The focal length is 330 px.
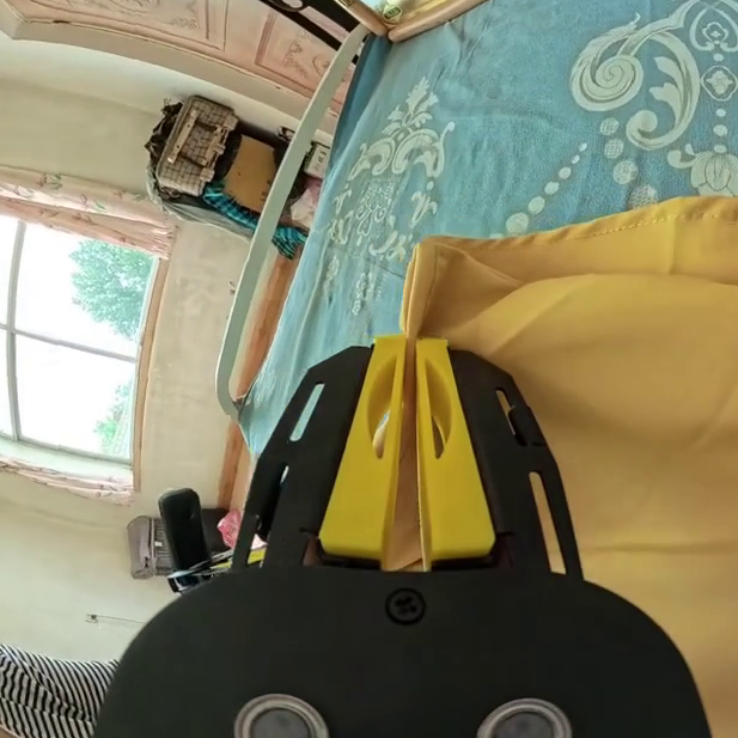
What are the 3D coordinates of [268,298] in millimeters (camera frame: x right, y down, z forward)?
(-834, -569, 2663)

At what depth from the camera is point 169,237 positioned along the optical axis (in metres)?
2.127

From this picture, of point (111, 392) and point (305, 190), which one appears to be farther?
point (111, 392)

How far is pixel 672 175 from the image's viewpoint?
115mm

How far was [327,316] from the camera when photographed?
0.471 m

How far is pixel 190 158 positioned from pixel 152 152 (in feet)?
0.924

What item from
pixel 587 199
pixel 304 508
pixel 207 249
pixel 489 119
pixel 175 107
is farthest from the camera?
pixel 207 249

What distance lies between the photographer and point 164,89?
1.228 meters

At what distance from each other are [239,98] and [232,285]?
1501 mm

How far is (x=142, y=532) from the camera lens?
2945 millimetres

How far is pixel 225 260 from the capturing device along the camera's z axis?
7.916 ft

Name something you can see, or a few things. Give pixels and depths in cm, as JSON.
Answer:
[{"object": "basket", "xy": [194, 140], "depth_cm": 136.0}]

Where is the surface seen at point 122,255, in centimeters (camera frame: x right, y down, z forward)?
(-199.4, -85.9, 219.3)

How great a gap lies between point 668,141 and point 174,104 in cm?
218.7

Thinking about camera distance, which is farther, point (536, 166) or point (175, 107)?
point (175, 107)

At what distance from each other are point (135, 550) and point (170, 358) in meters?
2.134

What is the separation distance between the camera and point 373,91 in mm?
490

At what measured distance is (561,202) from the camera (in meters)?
0.183
